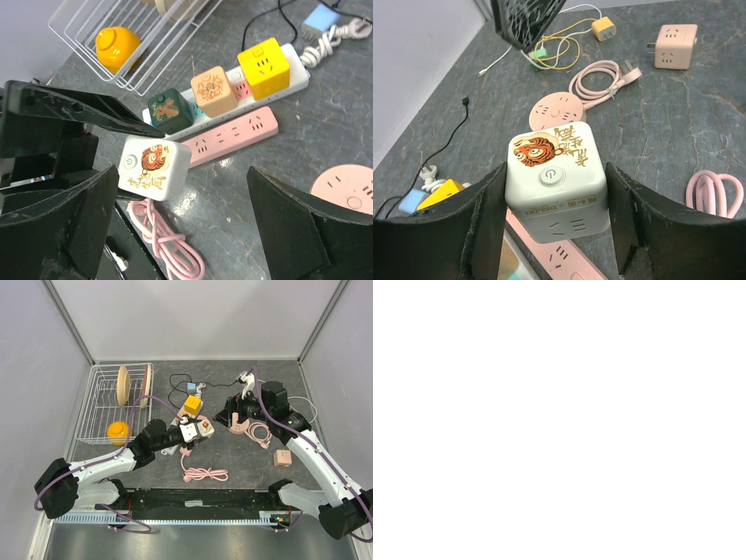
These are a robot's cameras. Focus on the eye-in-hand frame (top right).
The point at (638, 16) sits 0.525 m from the camera.
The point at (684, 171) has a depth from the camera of 0.314 m.
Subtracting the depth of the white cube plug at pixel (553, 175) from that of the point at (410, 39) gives 0.459 m.
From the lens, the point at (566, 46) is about 0.545 m away.
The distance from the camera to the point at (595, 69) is 0.463 m.
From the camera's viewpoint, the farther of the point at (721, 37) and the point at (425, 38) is the point at (425, 38).
